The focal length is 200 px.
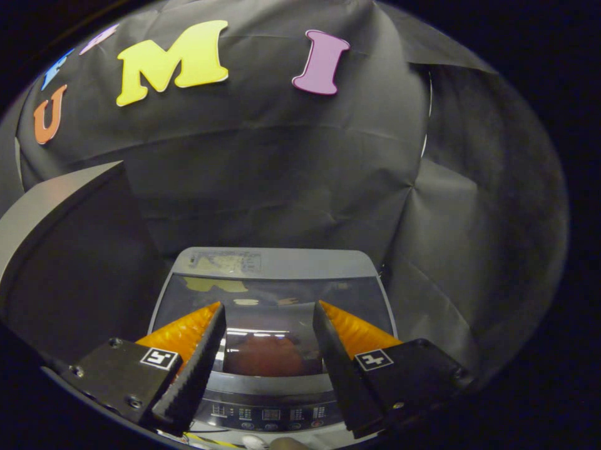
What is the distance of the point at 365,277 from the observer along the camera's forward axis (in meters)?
0.313

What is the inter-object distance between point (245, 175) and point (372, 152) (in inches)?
16.09

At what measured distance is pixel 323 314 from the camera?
5.08 inches

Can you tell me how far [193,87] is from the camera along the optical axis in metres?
0.350

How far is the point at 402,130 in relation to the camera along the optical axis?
1.563 ft

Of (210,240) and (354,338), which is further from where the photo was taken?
(210,240)

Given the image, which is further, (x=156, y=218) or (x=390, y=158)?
(x=156, y=218)

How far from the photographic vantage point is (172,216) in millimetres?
643

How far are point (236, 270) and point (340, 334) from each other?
23.5 centimetres

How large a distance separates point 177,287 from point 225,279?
87mm

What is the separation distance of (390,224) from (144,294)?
71.6cm

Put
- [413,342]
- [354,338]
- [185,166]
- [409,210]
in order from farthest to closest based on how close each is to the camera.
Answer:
[409,210], [185,166], [354,338], [413,342]

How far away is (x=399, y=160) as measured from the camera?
1.753ft

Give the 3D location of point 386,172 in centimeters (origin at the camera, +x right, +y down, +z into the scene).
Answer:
(27.4, -18.7, 57.0)

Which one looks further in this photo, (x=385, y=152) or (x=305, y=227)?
(x=305, y=227)

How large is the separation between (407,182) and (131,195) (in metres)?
0.696

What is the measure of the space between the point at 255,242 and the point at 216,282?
0.546 m

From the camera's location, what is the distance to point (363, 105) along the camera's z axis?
0.478 meters

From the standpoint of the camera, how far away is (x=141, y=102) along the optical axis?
0.314 metres

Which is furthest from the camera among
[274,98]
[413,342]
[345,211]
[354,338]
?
[345,211]

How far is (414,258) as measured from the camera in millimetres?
579

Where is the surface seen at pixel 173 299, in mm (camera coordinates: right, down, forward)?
(-197, 137, 251)

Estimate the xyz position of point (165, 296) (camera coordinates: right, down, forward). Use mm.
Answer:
(-213, 134, 251)
